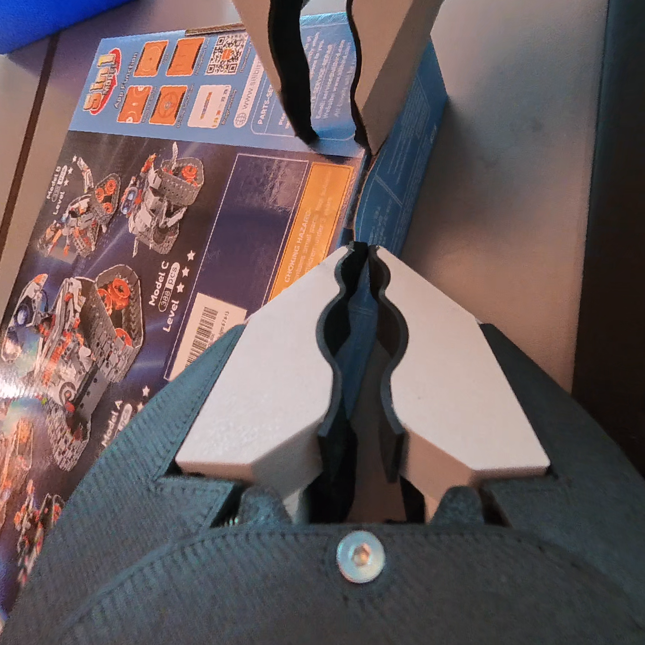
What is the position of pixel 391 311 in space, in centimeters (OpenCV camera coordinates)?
(1.9, -0.3, 9.9)

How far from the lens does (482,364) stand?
0.081 m

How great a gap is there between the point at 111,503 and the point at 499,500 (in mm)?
60

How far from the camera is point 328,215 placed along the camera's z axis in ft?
0.470

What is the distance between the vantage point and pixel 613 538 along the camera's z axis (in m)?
0.053

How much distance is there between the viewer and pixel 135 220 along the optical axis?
0.201m

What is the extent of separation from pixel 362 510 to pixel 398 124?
17.3 cm

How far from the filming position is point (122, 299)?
0.649 ft

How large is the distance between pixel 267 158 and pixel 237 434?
0.415 ft

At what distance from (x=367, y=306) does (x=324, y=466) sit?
0.098m

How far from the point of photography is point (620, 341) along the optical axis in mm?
123

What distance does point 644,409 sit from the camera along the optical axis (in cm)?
11.8

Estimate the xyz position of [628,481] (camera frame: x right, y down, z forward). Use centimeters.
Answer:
(5.0, 2.5, 5.9)

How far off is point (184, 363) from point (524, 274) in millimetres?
151

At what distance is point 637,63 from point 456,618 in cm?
18.6

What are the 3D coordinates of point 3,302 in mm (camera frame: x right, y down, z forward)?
(-295, -23, 394)

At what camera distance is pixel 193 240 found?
17.9cm

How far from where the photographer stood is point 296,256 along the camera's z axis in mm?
149
